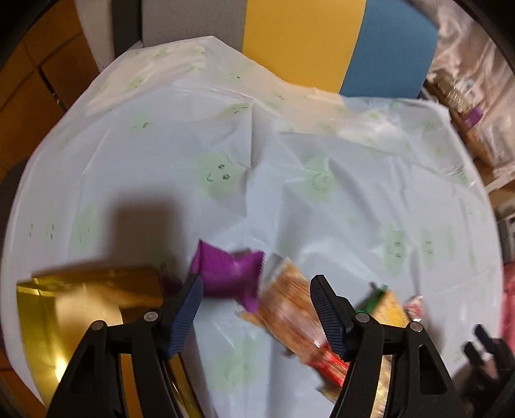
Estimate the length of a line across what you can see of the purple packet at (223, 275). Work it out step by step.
Physical span ≈ 6.4 cm
Endpoints: (189, 269), (258, 282)
Span in the image = √((258 - 189)² + (282 - 269)²) = 70 px
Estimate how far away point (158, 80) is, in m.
0.279
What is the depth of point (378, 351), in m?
0.050
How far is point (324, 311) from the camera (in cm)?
8.8
